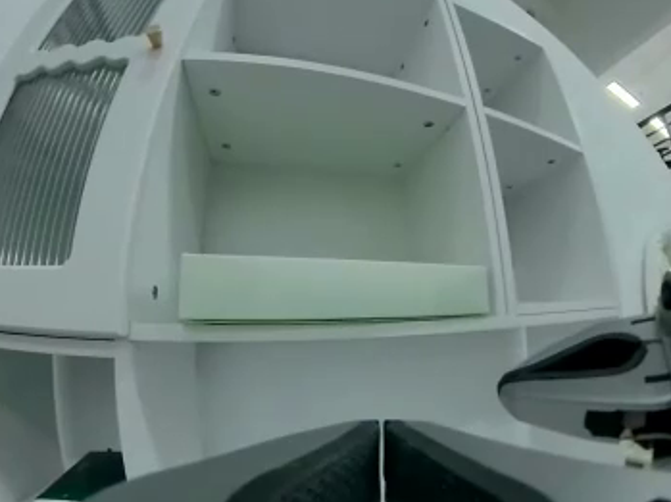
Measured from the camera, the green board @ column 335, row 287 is 26.2 cm away.
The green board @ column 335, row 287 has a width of 5.8 cm.
